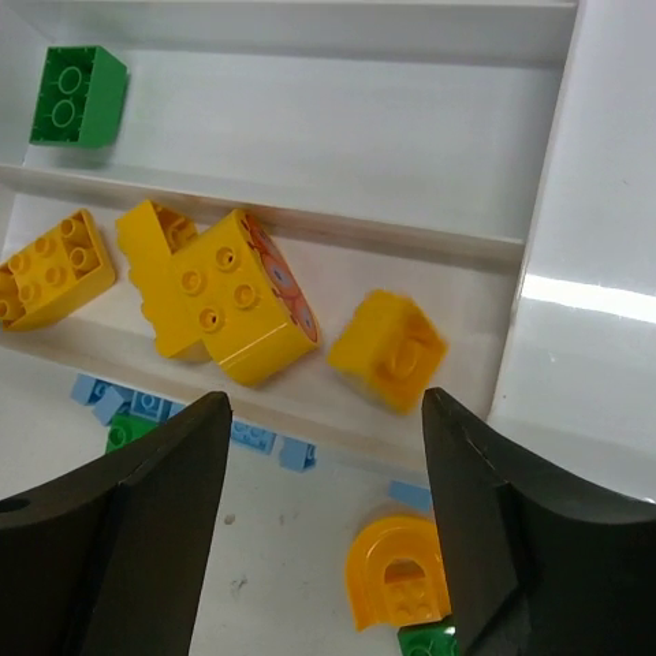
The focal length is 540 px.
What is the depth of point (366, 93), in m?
0.23
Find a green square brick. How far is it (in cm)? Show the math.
Position in the image: (82, 92)
Edges: (72, 145), (89, 47)
Span in the image = √((89 - 72)² + (145 - 47)²) = 99 px
Physical span ≈ 4.5 cm
Depth = focal length · physical span / span in the image = 540 · 4.5 / 99 = 24.5 cm
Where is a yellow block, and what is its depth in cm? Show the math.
Position in the image: (63, 269)
Edges: (29, 245), (73, 309)
Span in the image = √((73 - 29)² + (309 - 245)²) = 78 px
Physical span ≈ 3.5 cm
Depth = focal length · physical span / span in the image = 540 · 3.5 / 78 = 24.2 cm
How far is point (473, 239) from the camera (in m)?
0.18
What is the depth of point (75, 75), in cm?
25.2
